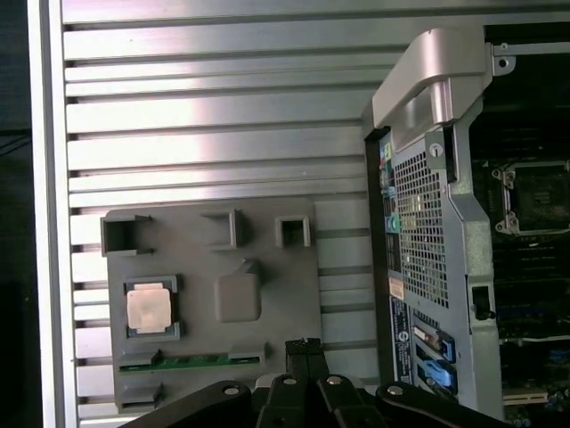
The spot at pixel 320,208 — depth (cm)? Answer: I'd estimate 37.9 centimetres.
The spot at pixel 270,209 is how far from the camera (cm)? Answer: Roughly 37.3 centimetres from the viewpoint.
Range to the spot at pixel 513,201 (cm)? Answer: It's roughly 35.9 centimetres from the lens.
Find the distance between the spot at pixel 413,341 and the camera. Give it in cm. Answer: Close to 35.3 centimetres.
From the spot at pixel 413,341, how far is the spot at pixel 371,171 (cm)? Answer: Looks like 17.7 centimetres.
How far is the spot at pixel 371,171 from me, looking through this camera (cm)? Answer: About 36.1 centimetres.
